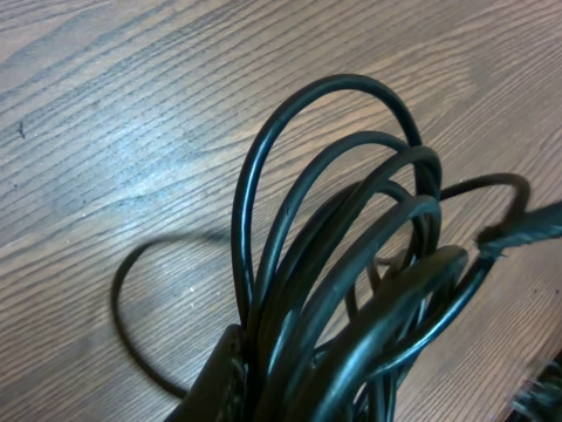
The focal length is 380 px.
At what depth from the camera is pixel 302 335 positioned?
0.079 m

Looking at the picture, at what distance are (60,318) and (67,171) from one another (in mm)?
93

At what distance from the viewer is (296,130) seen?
314 mm

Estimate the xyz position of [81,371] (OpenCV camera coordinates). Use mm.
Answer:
(-126, 101, 233)

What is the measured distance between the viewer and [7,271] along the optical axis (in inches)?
8.73

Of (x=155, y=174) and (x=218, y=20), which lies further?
(x=218, y=20)

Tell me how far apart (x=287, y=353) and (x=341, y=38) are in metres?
0.329

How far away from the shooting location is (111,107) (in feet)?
0.840

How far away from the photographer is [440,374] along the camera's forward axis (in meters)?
0.354

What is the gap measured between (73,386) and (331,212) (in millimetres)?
221

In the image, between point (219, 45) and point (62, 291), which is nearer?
point (62, 291)

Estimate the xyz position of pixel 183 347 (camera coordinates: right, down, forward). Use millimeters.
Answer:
(-68, 95, 261)

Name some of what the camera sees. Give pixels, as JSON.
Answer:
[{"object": "cables", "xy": [360, 318]}]

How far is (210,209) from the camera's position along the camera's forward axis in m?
0.278

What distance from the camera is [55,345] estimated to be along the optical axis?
0.750 feet

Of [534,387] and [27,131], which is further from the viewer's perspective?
[534,387]

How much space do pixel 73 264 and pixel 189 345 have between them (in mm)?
95

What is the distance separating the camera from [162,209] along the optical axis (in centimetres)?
26.4
